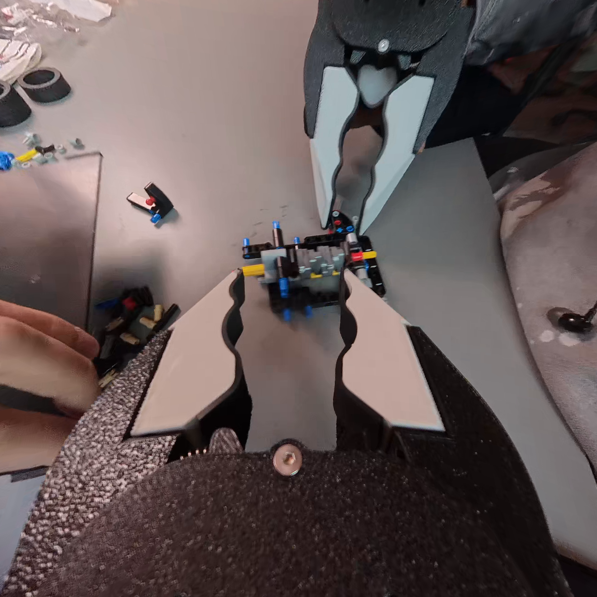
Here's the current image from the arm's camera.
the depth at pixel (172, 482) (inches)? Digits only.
1.9
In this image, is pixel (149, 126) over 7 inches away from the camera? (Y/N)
Y
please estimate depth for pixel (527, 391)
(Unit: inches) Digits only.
6.9
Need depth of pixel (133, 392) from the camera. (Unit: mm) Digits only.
69
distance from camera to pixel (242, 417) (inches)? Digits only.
6.1
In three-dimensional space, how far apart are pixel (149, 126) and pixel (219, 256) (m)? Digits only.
0.189
